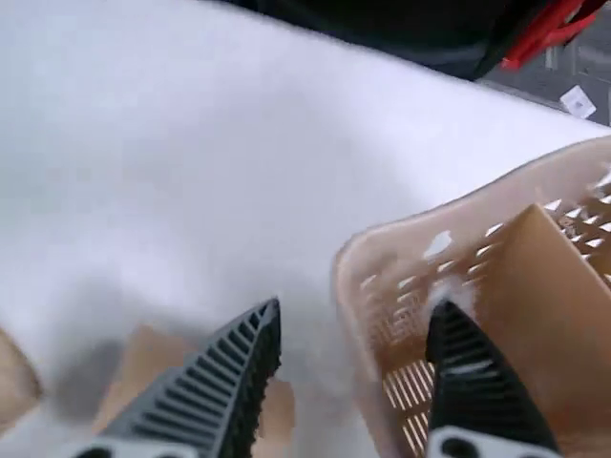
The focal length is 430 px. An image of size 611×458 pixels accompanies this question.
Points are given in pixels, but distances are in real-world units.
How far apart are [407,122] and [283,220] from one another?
11.3 cm

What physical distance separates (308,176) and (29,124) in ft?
0.551

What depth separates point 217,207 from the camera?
10.57 inches

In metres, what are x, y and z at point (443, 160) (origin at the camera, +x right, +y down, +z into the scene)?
(0.103, -0.044, 0.304)

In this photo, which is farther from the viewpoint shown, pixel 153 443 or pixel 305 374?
pixel 305 374

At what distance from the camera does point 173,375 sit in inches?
3.73

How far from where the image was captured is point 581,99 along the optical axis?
3.368 ft

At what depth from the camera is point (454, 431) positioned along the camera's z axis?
0.077 m

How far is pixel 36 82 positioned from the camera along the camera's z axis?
258 mm

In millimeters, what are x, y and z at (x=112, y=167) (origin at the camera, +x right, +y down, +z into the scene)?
(-109, -33, 259)

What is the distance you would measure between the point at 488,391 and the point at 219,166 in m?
0.215

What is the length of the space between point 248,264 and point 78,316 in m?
0.098

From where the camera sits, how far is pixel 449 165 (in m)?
0.305

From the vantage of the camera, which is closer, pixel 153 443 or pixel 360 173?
pixel 153 443

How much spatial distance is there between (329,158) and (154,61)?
5.00 inches

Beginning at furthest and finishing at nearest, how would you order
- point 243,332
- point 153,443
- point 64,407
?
point 64,407
point 243,332
point 153,443

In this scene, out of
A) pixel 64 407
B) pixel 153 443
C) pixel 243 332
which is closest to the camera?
pixel 153 443

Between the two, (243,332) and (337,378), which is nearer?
(243,332)

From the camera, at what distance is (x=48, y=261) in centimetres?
24.2

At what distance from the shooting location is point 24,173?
246mm

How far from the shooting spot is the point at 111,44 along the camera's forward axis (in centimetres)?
27.0

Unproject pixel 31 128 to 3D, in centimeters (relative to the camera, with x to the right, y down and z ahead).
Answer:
(-15.2, -5.5, 25.2)

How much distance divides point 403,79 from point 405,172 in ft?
0.218
